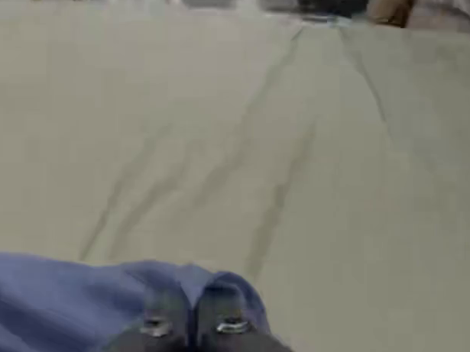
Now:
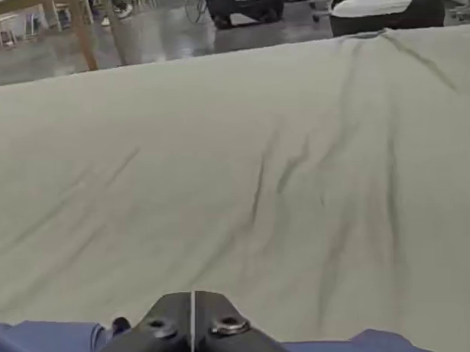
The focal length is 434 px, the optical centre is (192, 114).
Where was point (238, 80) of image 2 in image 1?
[154, 48]
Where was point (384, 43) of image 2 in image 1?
[332, 36]
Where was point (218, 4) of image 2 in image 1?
out of view
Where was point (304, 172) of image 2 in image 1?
[167, 208]
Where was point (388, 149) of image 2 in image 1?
[276, 197]
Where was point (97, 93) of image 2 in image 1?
[7, 31]
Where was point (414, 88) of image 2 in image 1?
[341, 111]
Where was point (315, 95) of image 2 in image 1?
[226, 91]
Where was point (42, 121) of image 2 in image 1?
out of view
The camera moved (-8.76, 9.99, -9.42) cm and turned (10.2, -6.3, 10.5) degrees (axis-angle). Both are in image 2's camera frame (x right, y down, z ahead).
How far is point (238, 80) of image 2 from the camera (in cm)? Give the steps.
In image 1: (154, 48)
Lens distortion: small
With the camera's turn undone = (154, 48) rotated by (-10.2, 6.3, -10.5) degrees = (198, 129)
Shift in y = 129 − 80 = 49 px
Pixels from centre = 129 − 114 = 15 px
Depth = (focal length × move down − pixels from centre × move ahead) ÷ shift = (434 × 9.99 − 15 × (-9.42)) ÷ 49 = (4335.66 − (-141.3)) ÷ 49 = 4476.96 ÷ 49 = 91.4 cm
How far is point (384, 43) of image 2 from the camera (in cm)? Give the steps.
In image 1: (332, 36)
Lens distortion: too large to triangulate
Depth ≈ 98.6 cm
